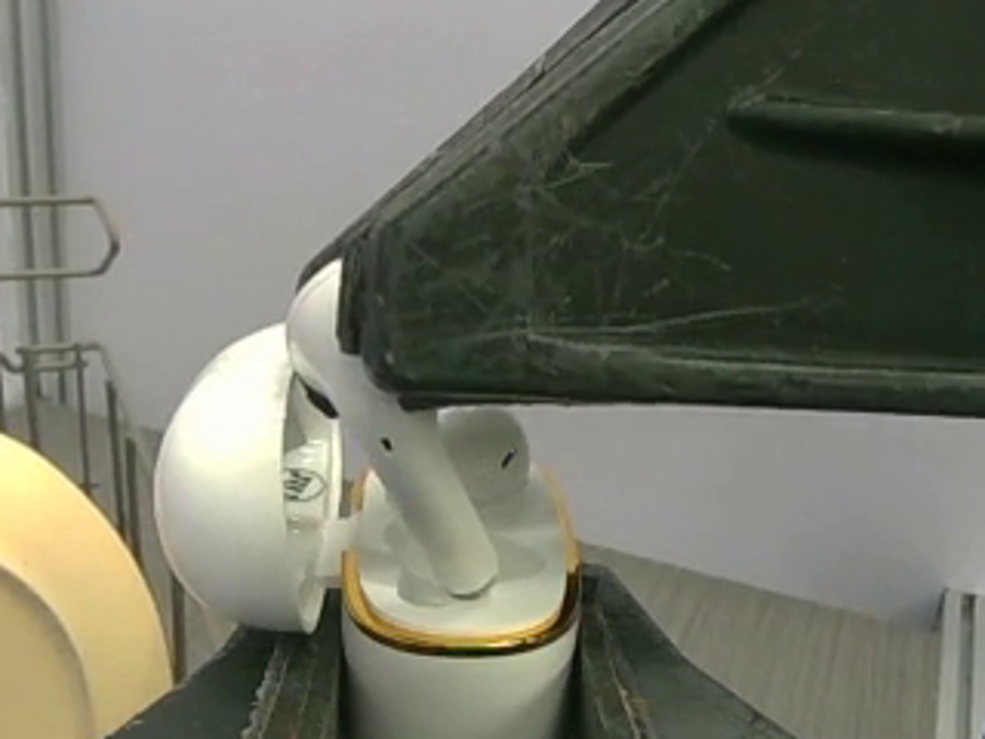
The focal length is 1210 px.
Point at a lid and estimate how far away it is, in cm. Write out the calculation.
Location: (247, 466)
Opposite edges: (155, 477), (340, 477)
Apparent size = 340 - 155 = 185 px
True size ≈ 1.7 cm
Distance = focal length · true size / apparent size = 1210 · 1.7 / 185 = 11.1 cm
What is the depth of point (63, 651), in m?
0.400
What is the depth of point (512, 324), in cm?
9.0
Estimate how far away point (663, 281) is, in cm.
9.4
